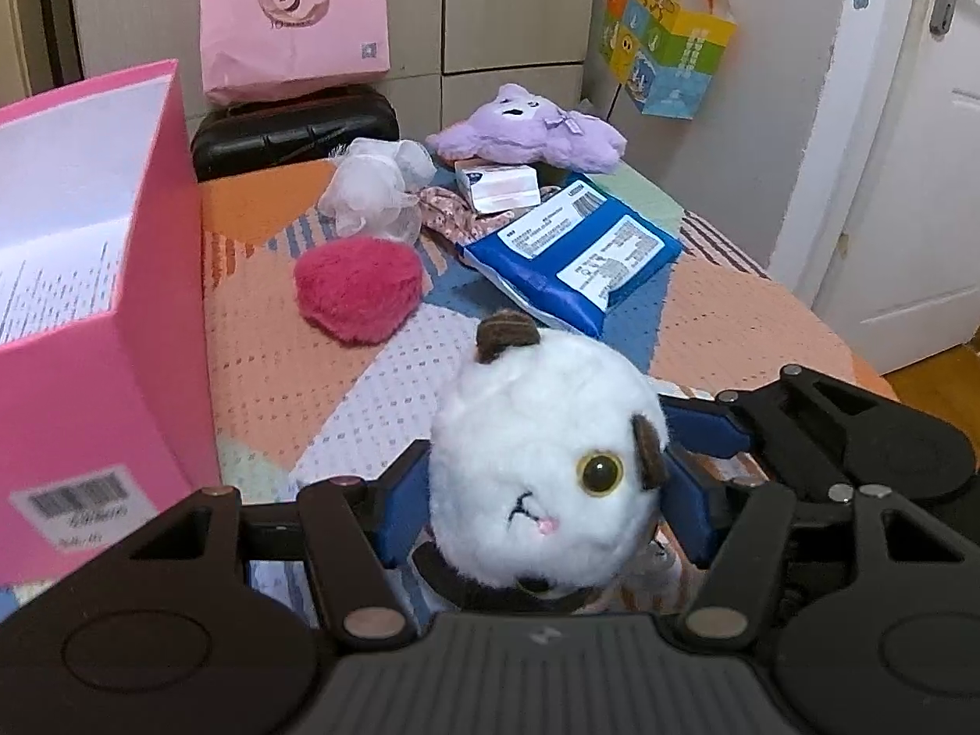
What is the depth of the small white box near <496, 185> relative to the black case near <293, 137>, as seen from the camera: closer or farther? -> Closer.
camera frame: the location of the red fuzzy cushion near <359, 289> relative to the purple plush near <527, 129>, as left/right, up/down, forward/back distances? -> 76 mm left / 104 mm down / 89 mm back.
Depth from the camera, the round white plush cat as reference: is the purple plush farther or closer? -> Farther.
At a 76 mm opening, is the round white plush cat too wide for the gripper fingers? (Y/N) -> N.
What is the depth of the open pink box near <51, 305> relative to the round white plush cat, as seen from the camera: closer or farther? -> Farther.
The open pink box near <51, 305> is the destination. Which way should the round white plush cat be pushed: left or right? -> Left.
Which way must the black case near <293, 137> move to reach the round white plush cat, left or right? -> Right.
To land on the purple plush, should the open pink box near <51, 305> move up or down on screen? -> Up.
